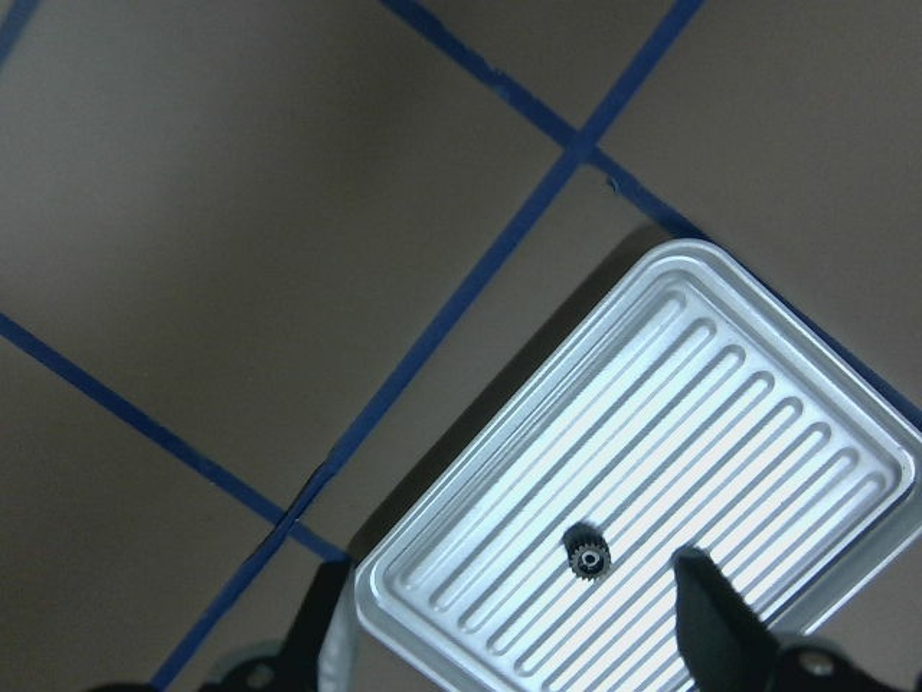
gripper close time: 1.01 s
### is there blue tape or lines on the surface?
Yes, blue lines crossing it.

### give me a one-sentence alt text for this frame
A small black gear-like part sits on a ribbed, light-coloured tray between dark gripper fingers, over a surface marked with blue lines.

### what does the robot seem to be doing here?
It looks like it's picking up or placing a small black gear-like part on the tray.

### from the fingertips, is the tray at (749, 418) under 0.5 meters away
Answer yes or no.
yes

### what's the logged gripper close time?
1.01 s

